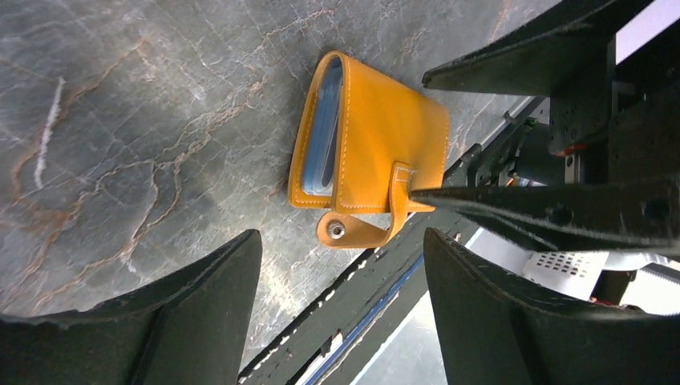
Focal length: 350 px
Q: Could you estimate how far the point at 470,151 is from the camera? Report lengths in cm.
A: The point at 470,151 sits about 32.2 cm away.
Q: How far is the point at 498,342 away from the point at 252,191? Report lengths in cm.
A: Just about 12.3 cm.
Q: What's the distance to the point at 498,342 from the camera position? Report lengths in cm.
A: The point at 498,342 sits about 7.6 cm away.
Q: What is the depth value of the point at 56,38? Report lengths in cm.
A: Close to 9.9 cm.
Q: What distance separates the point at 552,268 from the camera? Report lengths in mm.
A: It's 618 mm away.
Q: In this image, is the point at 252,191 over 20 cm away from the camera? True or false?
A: False
